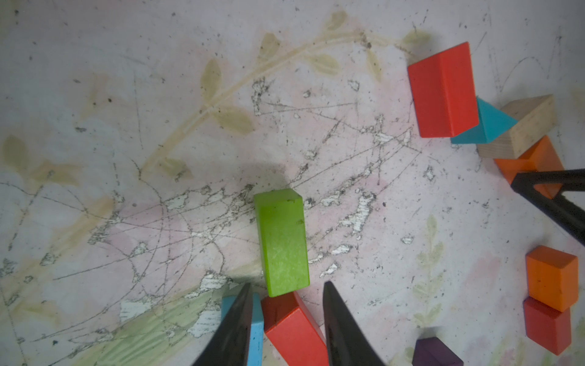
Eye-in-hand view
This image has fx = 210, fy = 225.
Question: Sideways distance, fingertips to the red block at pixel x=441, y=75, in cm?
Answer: Right by 11.3 centimeters

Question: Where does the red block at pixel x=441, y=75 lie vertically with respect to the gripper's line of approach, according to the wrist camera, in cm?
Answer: Up by 8.3 centimeters

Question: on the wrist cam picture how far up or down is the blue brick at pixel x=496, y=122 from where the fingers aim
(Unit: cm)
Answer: Up by 5.0 centimeters

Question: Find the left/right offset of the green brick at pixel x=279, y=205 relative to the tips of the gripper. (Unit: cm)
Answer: Left by 0.6 centimeters

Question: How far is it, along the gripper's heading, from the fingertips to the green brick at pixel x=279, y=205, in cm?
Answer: About 4.7 centimeters

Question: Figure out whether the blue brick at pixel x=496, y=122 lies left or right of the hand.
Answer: Right

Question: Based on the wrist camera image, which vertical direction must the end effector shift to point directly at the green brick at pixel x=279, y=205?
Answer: Up

